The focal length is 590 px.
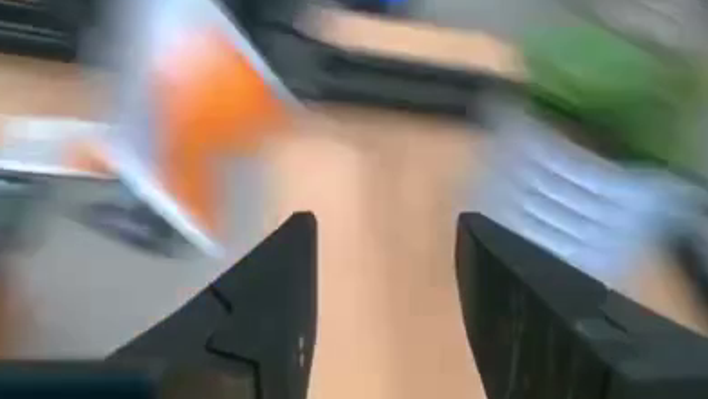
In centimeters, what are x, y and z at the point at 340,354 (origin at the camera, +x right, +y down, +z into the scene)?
(-0.9, 9.1, 35.5)

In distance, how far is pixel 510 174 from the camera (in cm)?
36.1

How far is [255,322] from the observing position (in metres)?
0.070

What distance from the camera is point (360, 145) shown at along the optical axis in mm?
500

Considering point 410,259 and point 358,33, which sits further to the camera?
point 358,33

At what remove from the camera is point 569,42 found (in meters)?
0.363

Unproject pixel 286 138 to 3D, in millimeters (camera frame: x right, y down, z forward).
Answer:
(-57, -52, 484)

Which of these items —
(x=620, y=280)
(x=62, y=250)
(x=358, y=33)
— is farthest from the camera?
(x=358, y=33)

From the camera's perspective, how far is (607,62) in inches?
13.70

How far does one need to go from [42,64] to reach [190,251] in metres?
0.246

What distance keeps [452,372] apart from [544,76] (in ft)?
0.606

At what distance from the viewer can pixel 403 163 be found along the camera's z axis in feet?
1.623

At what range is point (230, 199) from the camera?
42.2 centimetres

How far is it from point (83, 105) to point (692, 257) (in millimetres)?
506

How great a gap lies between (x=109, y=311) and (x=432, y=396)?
0.634 feet

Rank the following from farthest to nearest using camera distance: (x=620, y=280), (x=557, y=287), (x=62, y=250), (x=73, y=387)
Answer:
1. (x=620, y=280)
2. (x=62, y=250)
3. (x=557, y=287)
4. (x=73, y=387)

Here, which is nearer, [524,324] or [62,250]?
[524,324]

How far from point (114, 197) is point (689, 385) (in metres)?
0.394

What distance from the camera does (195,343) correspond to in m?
0.061

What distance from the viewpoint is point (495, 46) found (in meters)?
0.669

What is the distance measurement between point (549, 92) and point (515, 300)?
0.938ft

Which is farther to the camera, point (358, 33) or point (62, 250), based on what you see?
point (358, 33)

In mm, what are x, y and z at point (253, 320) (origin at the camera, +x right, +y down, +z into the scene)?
(-12, 14, 69)
